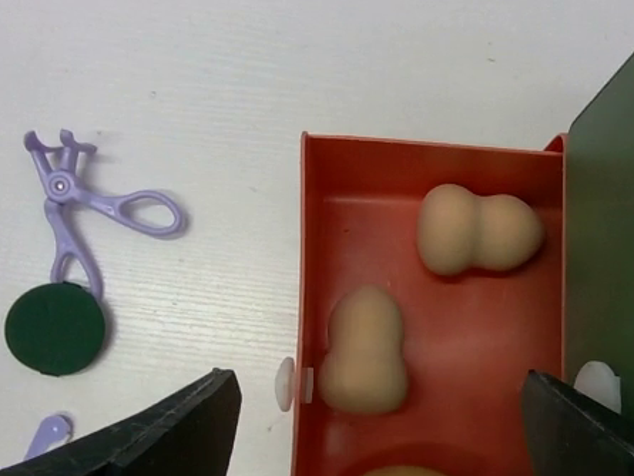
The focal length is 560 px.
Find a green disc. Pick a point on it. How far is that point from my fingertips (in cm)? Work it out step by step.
Where the fingertips would meet: pixel (376, 382), depth ≈ 14.9 cm
Green disc: pixel (54, 324), depth ≈ 31.0 cm
Ahead = object depth - fingertip depth = 31.0 - 14.9 = 16.1 cm
Right of the fingertips ≈ -17.9 cm
Down from the fingertips ≈ -1.0 cm
Total distance = √(ahead² + right² + down²) = √(16.1² + (-17.9)² + (-1.0)²) = 24.1 cm
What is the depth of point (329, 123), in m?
0.342
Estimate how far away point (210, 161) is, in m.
0.334
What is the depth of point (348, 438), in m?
0.253
